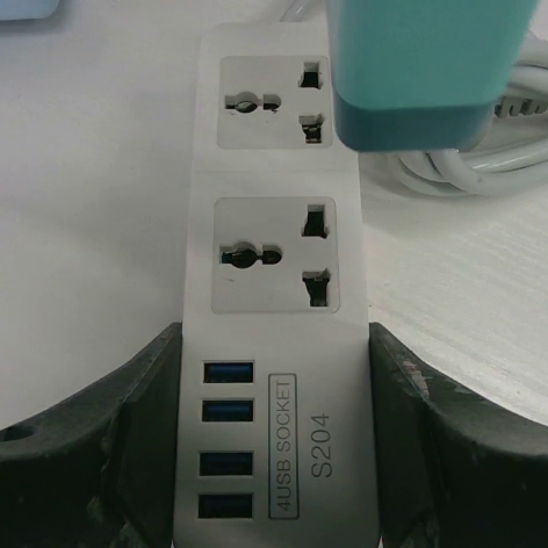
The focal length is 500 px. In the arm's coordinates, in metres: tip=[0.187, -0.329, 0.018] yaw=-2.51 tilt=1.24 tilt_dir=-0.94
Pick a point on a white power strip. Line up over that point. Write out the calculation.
White power strip: at (274, 339)
Spot straight below the gripper: (278, 333)
Error right in the picture ≈ 0.000 m
Error up in the picture ≈ -0.007 m
Picture right, in the arm's axes = (cos(yaw), sin(yaw)) = (cos(-2.51), sin(-2.51)) = (-0.807, -0.590)
Picture up, in the arm's axes = (-sin(yaw), cos(yaw)) = (0.590, -0.807)
Move = error right × picture right + error up × picture up = 0.000 × (-0.807, -0.590) + (-0.007) × (0.590, -0.807) = (-0.004, 0.006) m
New position = tip + move = (0.187, -0.329) + (-0.004, 0.006) = (0.183, -0.323) m
Distance to move = √((-0.004)² + 0.006²) = 0.007 m
Lined up to begin with (within 0.02 m)? 0.007 < 0.02, so yes
